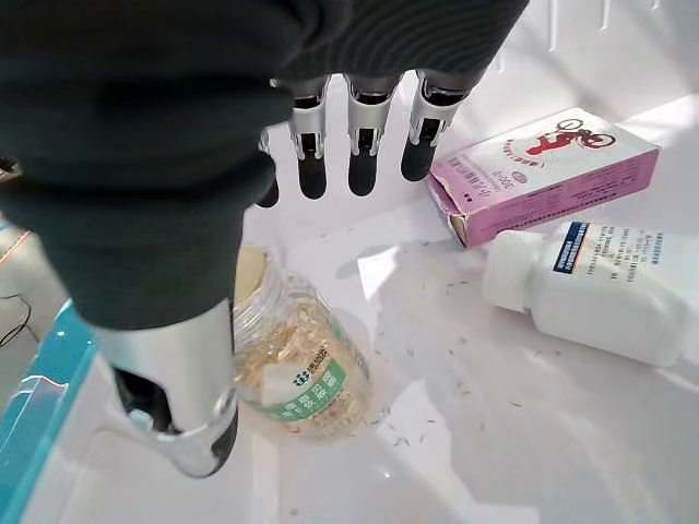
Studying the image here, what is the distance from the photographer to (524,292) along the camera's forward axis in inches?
5.69

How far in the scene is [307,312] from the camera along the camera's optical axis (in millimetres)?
133

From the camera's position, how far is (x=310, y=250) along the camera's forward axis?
0.248m

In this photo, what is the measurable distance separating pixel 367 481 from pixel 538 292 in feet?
0.350

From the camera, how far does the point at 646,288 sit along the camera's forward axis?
0.116 meters

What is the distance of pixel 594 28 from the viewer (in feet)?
0.607

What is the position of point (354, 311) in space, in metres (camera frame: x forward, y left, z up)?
(0.201, -0.006, -0.028)

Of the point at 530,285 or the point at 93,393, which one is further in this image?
the point at 530,285

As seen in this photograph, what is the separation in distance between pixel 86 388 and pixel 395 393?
12.2 cm

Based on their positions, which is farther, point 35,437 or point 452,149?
point 452,149

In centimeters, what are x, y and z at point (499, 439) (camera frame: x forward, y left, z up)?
(13.4, -6.2, -6.9)

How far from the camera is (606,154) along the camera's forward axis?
0.174 metres

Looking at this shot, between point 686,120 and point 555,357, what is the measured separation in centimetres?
15.8

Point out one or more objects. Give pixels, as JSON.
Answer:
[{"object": "clear amber-filled jar", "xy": [295, 376]}]

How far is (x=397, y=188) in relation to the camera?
234 millimetres

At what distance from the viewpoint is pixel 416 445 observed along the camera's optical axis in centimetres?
14.4

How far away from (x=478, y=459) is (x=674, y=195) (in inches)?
6.28

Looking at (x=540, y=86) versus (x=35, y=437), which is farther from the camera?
(x=540, y=86)
